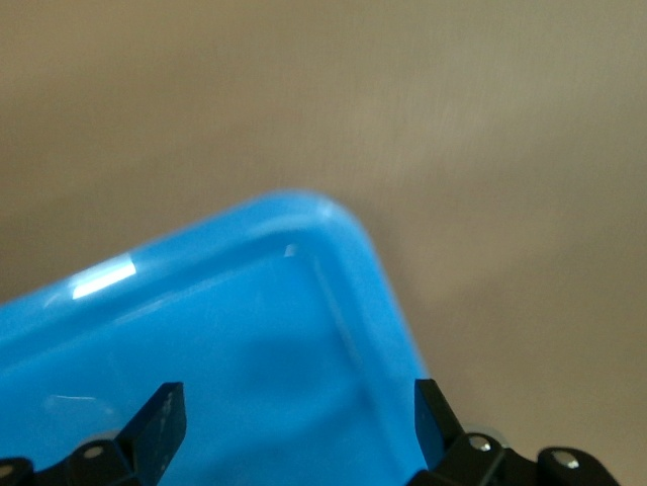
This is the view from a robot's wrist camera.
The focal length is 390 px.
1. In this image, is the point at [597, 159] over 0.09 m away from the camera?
Yes.
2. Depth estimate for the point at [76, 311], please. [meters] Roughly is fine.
About 0.16 m.
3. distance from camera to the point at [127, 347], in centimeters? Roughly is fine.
About 19 cm.
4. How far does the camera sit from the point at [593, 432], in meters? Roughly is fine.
About 0.20 m.
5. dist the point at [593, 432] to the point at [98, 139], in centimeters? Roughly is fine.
About 29 cm.
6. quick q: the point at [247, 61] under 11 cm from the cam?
No.
